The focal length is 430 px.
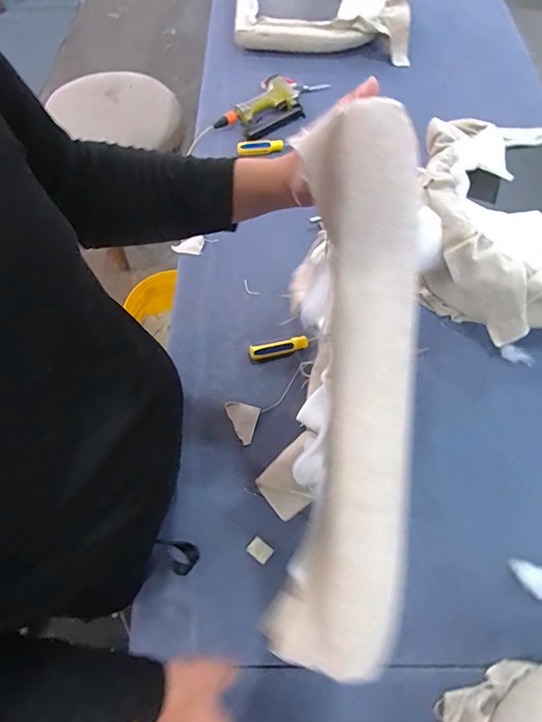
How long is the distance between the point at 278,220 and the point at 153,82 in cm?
92.7

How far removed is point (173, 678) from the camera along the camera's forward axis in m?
0.445

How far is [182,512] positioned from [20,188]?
1.693ft

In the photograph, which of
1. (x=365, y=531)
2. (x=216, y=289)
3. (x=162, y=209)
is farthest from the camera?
(x=216, y=289)

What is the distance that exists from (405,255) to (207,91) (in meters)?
1.271

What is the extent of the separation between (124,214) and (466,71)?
1522 millimetres

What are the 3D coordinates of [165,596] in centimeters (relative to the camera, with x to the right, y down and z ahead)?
(-15.4, 34.3, 62.4)

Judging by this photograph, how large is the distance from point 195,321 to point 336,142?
1.890 ft

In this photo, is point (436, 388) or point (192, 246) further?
point (192, 246)

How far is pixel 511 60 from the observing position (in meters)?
1.358

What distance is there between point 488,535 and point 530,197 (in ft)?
2.149

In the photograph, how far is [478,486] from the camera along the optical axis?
2.356 feet

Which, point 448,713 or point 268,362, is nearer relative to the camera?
point 448,713

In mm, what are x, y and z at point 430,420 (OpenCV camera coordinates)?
(292, 109, 783)

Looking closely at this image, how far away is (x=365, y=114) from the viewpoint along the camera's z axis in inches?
11.89

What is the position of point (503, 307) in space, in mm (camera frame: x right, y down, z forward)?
(416, -96, 763)

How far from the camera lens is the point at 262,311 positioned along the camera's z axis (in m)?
0.860

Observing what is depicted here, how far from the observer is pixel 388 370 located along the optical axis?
0.325 meters

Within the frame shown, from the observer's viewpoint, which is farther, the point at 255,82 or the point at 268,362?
the point at 255,82

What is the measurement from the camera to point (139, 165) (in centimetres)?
43.7

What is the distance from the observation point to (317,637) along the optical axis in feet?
1.158

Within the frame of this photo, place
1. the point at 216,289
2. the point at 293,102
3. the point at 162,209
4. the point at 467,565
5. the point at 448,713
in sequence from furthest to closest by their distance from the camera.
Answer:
the point at 293,102 > the point at 216,289 > the point at 467,565 > the point at 448,713 > the point at 162,209

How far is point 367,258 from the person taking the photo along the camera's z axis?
308 mm
